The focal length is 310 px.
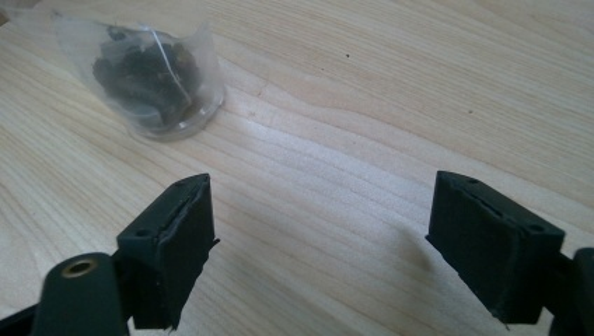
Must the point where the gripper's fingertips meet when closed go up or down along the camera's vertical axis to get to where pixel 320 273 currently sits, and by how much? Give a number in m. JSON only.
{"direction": "down", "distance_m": 0.031}

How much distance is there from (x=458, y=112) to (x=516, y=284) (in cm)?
9.3

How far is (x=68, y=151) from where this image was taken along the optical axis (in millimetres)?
137

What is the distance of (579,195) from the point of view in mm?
117

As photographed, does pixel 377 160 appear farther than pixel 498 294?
Yes

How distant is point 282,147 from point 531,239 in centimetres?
9.3

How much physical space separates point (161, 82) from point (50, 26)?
12.4 cm

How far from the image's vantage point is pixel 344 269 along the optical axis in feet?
0.354

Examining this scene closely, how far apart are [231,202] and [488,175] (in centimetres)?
10.4

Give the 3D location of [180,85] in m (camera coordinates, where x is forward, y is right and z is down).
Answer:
(0.125, -0.048, -0.034)

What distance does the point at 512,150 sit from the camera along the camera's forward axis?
12.7 cm

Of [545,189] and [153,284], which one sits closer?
[153,284]

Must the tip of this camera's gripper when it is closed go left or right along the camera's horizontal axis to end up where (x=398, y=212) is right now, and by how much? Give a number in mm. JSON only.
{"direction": "right", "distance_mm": 30}

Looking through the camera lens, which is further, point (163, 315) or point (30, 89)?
point (30, 89)

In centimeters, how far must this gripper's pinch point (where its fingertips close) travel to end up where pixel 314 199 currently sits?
1.0

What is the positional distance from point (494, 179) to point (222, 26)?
157 millimetres

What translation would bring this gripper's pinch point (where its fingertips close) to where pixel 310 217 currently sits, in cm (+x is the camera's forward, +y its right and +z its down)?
(0.5, -0.4, 1.3)

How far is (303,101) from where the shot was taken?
0.473ft

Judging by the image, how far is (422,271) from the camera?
4.19 inches

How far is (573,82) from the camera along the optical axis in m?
0.143

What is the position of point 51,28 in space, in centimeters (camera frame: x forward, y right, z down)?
(17.9, -14.5, -8.2)

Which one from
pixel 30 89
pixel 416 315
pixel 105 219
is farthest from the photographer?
pixel 30 89

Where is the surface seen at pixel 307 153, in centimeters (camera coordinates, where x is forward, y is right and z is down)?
(13.1, 0.5, -0.6)

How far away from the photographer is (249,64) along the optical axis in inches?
6.19

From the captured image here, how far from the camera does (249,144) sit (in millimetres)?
134

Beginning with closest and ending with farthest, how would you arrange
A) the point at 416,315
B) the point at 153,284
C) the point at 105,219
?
the point at 153,284 < the point at 416,315 < the point at 105,219

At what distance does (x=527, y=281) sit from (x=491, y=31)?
148 millimetres
